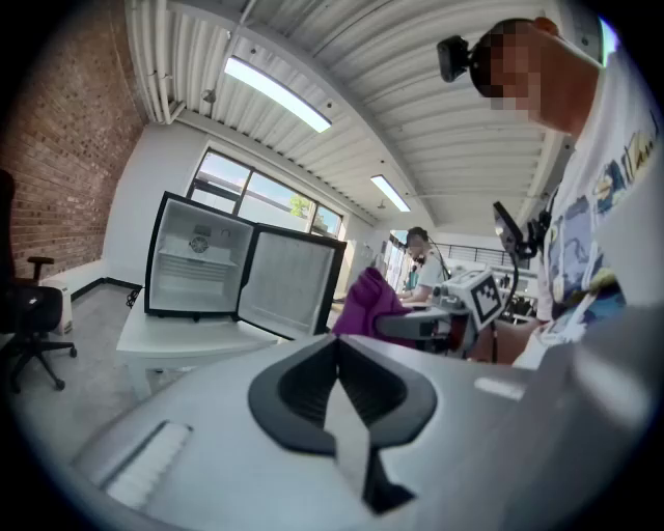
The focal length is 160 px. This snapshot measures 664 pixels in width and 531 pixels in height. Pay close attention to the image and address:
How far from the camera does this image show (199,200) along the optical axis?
6.543ft

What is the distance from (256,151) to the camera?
2.141 meters

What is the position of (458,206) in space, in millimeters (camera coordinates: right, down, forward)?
(2399, -1064, 2498)

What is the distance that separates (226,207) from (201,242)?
7.545 feet

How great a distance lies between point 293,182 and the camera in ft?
9.282

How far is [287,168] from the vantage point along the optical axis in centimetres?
258.8

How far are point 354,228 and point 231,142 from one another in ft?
10.786

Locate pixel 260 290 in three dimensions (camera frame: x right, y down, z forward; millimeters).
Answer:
(-304, 122, 599)

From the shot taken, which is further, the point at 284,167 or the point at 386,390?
the point at 284,167

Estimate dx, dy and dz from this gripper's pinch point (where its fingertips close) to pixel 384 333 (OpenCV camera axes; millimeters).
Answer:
(58, 43, 82)

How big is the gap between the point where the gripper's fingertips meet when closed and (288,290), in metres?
0.524

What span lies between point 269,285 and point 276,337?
22.8 centimetres

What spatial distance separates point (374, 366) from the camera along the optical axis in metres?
0.071

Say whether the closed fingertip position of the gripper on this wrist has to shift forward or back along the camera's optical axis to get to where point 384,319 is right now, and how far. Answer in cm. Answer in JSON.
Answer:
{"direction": "forward", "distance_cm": 8.2}

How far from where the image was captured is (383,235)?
409.9cm

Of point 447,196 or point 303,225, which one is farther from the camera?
point 303,225

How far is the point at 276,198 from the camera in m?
2.936

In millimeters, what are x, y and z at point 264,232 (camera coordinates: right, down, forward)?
(-294, -118, 607)

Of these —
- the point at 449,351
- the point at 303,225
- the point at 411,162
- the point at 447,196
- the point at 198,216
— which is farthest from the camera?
the point at 303,225

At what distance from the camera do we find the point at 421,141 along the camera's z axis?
1468mm

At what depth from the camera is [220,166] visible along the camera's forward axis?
2.095m

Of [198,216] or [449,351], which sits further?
[198,216]

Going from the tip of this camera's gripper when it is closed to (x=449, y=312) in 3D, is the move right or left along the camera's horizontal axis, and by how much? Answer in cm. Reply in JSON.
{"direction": "right", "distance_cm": 14.4}

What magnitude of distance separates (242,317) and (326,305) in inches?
14.27

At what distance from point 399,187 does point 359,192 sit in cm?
94.7

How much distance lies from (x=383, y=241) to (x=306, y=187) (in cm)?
238.0

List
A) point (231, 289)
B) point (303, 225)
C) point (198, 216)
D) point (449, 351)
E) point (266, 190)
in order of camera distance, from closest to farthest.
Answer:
point (449, 351) → point (198, 216) → point (231, 289) → point (266, 190) → point (303, 225)
